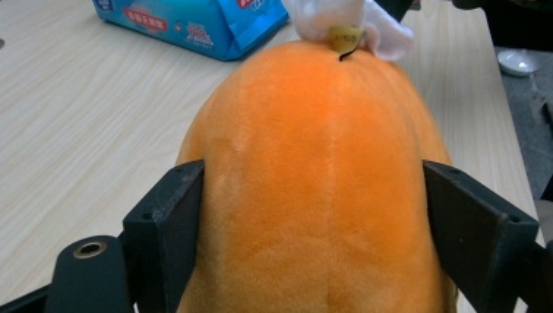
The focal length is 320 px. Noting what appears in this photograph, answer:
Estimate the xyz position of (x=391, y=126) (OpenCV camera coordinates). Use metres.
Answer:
(0.030, -0.008, 0.083)

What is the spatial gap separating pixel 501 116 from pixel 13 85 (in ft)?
1.388

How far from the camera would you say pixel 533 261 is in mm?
61

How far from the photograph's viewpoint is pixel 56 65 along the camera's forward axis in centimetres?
31.5

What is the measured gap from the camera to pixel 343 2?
0.107m

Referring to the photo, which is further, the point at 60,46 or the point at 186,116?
the point at 60,46

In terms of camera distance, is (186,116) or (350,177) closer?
(350,177)

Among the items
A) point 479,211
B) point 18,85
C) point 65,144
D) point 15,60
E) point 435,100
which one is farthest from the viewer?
point 15,60

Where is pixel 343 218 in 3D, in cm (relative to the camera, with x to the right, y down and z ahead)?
(1.4, 1.3, 6.8)

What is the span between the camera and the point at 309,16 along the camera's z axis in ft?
0.330

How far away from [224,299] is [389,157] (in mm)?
51

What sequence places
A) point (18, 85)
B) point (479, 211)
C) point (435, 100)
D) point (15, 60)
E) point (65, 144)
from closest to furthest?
point (479, 211) < point (65, 144) < point (435, 100) < point (18, 85) < point (15, 60)

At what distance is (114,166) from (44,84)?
0.463 feet

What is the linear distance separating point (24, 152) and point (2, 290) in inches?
4.25

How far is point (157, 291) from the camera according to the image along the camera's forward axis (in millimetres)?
66

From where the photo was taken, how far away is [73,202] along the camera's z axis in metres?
0.206

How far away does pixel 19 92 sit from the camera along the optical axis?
11.29 inches

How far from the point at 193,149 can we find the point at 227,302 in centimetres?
4.5

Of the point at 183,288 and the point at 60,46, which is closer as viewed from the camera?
the point at 183,288

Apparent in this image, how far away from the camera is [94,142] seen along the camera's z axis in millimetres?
241

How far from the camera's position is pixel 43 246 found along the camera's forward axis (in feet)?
0.609

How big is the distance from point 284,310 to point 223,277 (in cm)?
1.6

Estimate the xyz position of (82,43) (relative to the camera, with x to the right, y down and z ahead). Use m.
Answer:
(-0.207, -0.121, 0.342)
